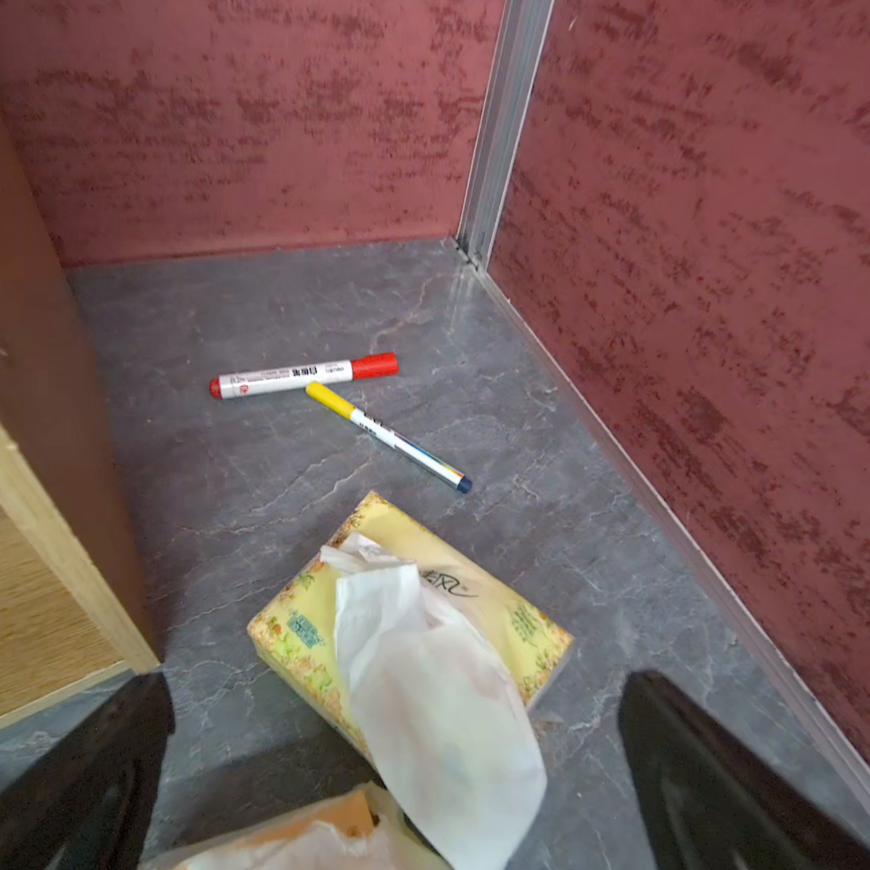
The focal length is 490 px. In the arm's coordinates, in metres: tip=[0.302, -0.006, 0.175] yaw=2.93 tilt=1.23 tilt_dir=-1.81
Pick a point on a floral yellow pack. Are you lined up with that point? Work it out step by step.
Floral yellow pack: at (409, 602)
Where the gripper would land, going straight down: (365, 809)
Offset right in the image ~ 0.012 m
Offset up in the image ~ 0.052 m
Image right, in the arm's axes = (cos(yaw), sin(yaw)) = (cos(2.93), sin(2.93)) = (-0.978, 0.210)
Image up, in the arm's axes = (-sin(yaw), cos(yaw)) = (-0.210, -0.978)
Move = offset right * image right + offset up * image up = 0.012 * (-0.978, 0.210) + 0.052 * (-0.210, -0.978) = (-0.023, -0.048) m
Goal = tip + move = (0.302, -0.006) + (-0.023, -0.048) = (0.279, -0.054) m
Distance to move = sqrt((-0.023)**2 + (-0.048)**2) = 0.053 m
Lined up (within 0.02 m)? 0.053 >= 0.02, so no
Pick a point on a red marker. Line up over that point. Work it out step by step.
Red marker: at (302, 373)
Where the gripper would land, going straight down: (365, 809)
Offset right in the image ~ -0.057 m
Offset up in the image ~ 0.257 m
Image right, in the arm's axes = (cos(yaw), sin(yaw)) = (cos(2.93), sin(2.93)) = (-0.978, 0.210)
Image up, in the arm's axes = (-sin(yaw), cos(yaw)) = (-0.210, -0.978)
Move = offset right * image right + offset up * image up = -0.057 * (-0.978, 0.210) + 0.257 * (-0.210, -0.978) = (0.002, -0.263) m
Goal = tip + move = (0.302, -0.006) + (0.002, -0.263) = (0.304, -0.269) m
Distance to move = sqrt(0.002**2 + (-0.263)**2) = 0.263 m
Already lined up (within 0.02 m)? 0.263 >= 0.02, so no
